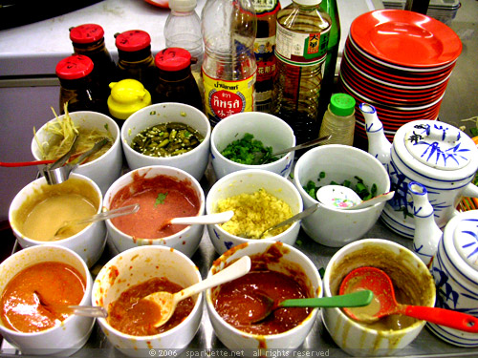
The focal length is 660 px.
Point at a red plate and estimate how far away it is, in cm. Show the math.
Position in the image: (405, 38)
Edge pixels: (350, 27), (461, 50)
Span in the image = √((461 − 350)² + (50 − 27)²) = 113 px
Real span ≈ 15.4 cm
Distance from the camera = focal length × real span ÷ span in the image = 660 × 15.4 ÷ 113 = 89.9 cm
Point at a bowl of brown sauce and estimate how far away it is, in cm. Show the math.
Position in the image: (271, 282)
Edge pixels: (223, 343), (303, 254)
Span in the image = √((303 − 223)² + (343 − 254)²) = 120 px
Real span ≈ 13.4 cm
Distance from the camera = focal length × real span ÷ span in the image = 660 × 13.4 ÷ 120 = 73.7 cm
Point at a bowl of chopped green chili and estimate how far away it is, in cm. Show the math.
Position in the image: (167, 137)
Edge pixels: (121, 133), (209, 142)
Span in the image = √((209 − 121)² + (142 − 133)²) = 88 px
Real span ≈ 12.1 cm
Distance from the camera = focal length × real span ÷ span in the image = 660 × 12.1 ÷ 88 = 90.8 cm
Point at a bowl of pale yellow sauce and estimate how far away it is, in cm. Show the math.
Position in the image: (55, 212)
Edge pixels: (10, 204), (104, 227)
Span in the image = √((104 − 10)² + (227 − 204)²) = 97 px
Real span ≈ 11.9 cm
Distance from the camera = focal length × real span ÷ span in the image = 660 × 11.9 ÷ 97 = 81.0 cm
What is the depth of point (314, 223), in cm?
79.6
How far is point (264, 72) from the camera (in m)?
0.930
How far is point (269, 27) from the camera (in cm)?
91.8
